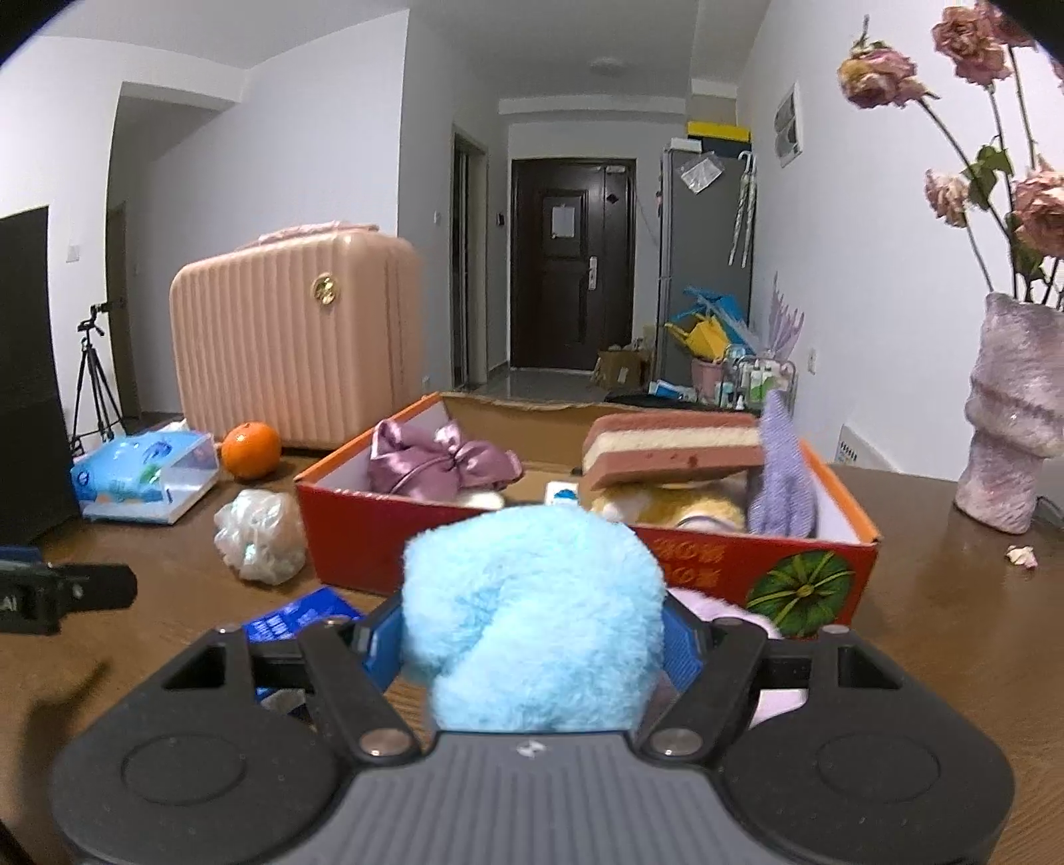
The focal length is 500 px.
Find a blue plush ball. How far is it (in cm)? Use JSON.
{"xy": [530, 611], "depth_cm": 11.5}
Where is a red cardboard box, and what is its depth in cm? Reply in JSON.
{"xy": [806, 583], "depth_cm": 22.0}
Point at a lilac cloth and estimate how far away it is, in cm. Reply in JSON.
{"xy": [785, 500], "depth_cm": 26.2}
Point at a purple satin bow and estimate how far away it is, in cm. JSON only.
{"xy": [419, 464], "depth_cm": 31.7}
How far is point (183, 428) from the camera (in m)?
0.534
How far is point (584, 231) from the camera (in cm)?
421.0
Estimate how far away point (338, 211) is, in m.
2.422
